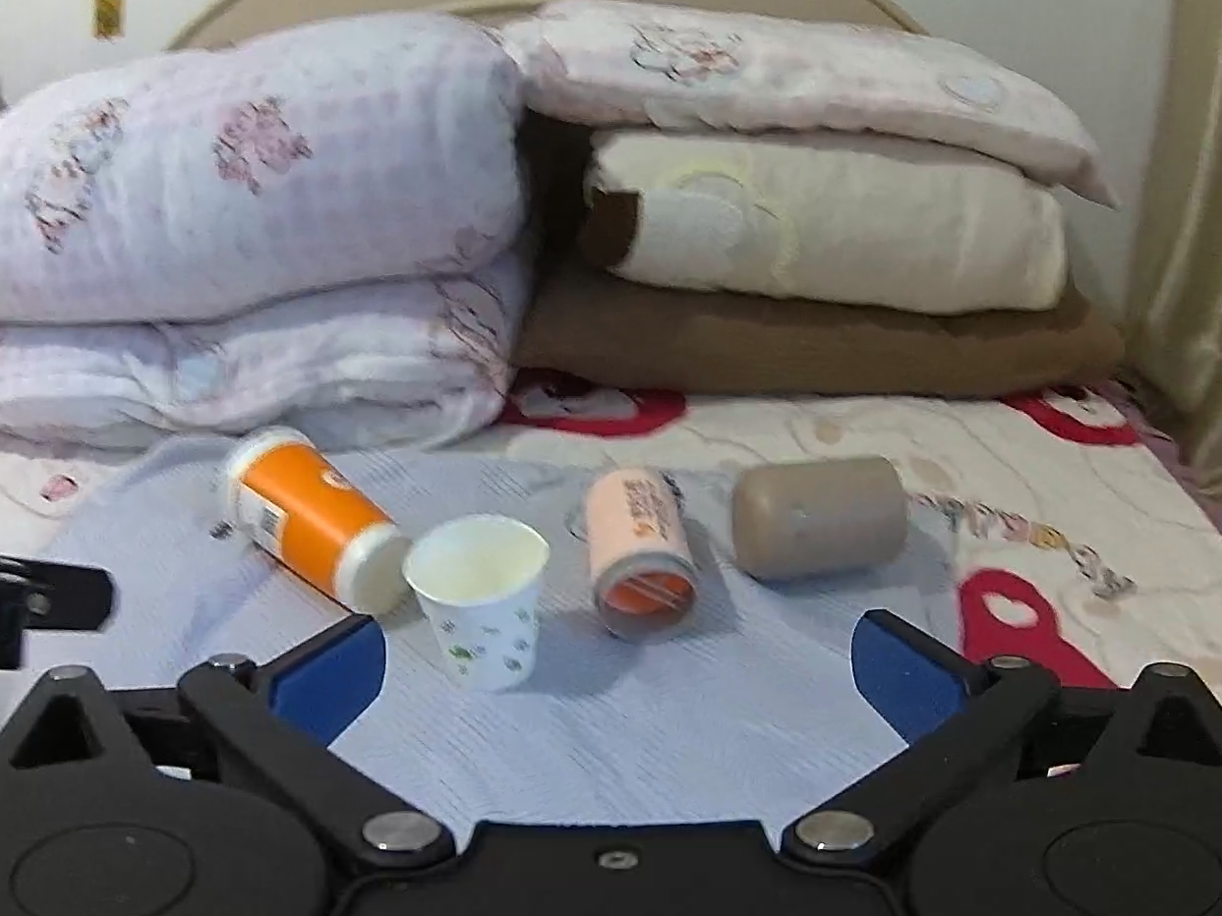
Question: Which direction, right or left, would you tug the orange cup near column 315, row 521 to get it farther from the middle of the image?
Answer: left

Question: Suppose the pink cup near column 642, row 550 gets towed away from the orange cup near column 315, row 521. Which side of the pink cup near column 642, row 550 is at the front, right or left?
Answer: right

